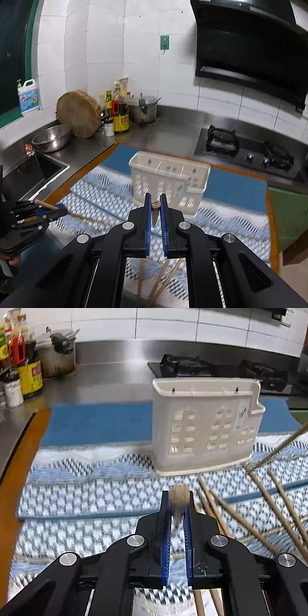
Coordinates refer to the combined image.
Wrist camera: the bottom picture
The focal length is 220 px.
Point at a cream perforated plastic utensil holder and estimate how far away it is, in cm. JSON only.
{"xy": [206, 431], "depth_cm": 33.4}
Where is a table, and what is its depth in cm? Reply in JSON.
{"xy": [91, 497], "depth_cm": 30.0}
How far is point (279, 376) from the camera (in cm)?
103.8
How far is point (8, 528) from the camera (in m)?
0.229
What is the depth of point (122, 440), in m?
0.433
